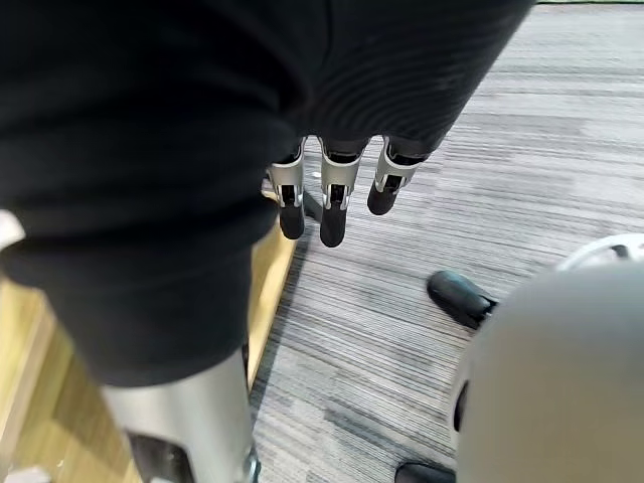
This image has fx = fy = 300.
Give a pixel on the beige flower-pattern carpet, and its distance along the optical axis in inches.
This photo doesn't show any beige flower-pattern carpet.
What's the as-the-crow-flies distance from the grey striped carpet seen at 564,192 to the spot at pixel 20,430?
29.3 inches
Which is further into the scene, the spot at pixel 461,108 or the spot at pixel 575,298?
The spot at pixel 575,298 is further.
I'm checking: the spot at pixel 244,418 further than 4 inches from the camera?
No.
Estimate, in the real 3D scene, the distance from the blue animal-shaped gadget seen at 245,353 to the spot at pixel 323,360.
I don't see a blue animal-shaped gadget.
